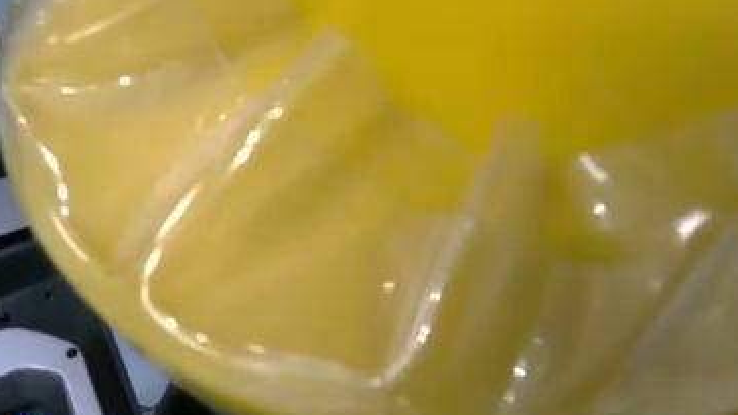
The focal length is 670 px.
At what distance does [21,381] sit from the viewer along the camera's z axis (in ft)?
1.408

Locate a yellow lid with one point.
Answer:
[509,179]

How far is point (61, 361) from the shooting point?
0.433m

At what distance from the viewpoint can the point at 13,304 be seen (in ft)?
1.542

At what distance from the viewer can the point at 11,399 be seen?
16.88 inches
